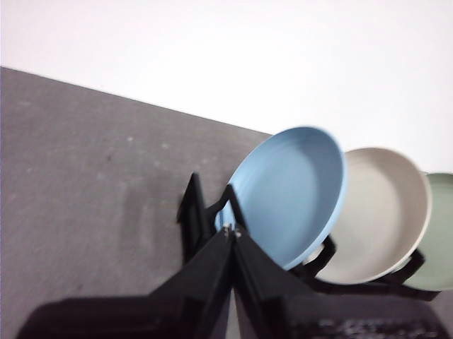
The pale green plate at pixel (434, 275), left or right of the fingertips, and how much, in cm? About 28.7 cm right, I think.
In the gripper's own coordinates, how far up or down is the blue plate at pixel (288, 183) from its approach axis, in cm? Move the gripper 9.3 cm down.
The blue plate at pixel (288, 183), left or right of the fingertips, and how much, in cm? About 7.4 cm right, I think.
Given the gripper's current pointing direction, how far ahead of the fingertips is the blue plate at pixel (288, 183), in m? Around 0.274 m forward.
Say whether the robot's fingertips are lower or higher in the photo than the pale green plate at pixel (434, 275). The robot's fingertips are higher in the photo.
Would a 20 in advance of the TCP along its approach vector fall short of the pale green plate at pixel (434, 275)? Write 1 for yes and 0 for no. 0
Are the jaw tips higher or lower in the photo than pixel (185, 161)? The jaw tips are lower in the photo.
